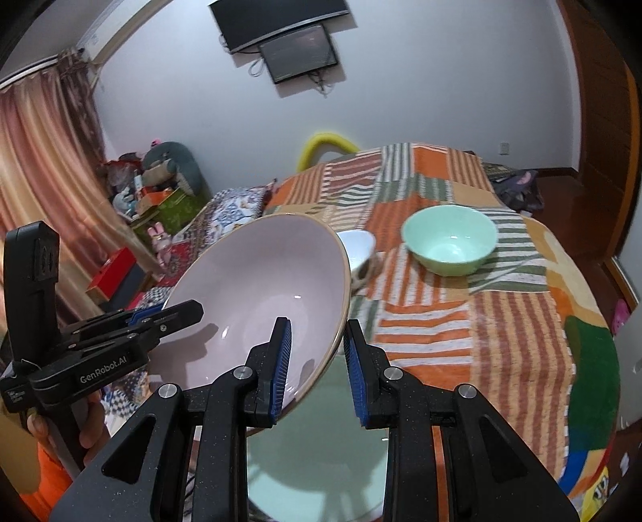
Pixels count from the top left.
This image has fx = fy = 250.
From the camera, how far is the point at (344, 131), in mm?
About 1356 mm.
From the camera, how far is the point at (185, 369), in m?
About 0.148 m.
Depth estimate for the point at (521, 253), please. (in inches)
About 10.8 in.
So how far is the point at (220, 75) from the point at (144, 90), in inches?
About 26.0 in.
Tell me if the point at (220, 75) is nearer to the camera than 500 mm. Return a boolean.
False
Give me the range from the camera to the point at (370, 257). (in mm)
About 330 mm.
